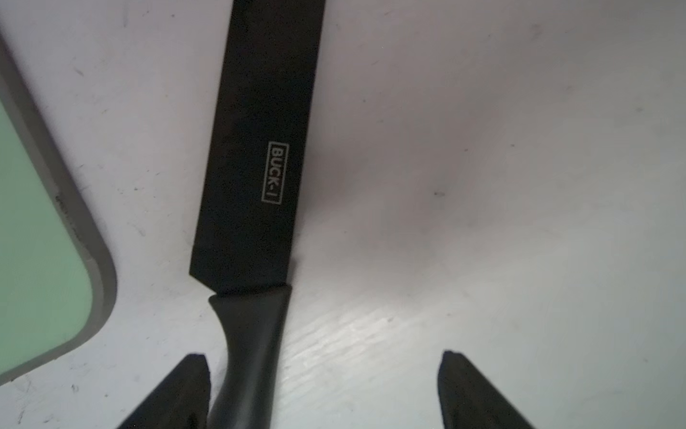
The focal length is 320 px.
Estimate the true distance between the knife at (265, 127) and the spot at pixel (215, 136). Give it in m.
0.022 m
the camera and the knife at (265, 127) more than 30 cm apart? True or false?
False
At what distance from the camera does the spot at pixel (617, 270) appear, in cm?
14.4 cm
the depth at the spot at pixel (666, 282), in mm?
145 mm
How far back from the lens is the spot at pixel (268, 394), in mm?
149 mm
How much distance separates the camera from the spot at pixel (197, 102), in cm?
13.2 cm
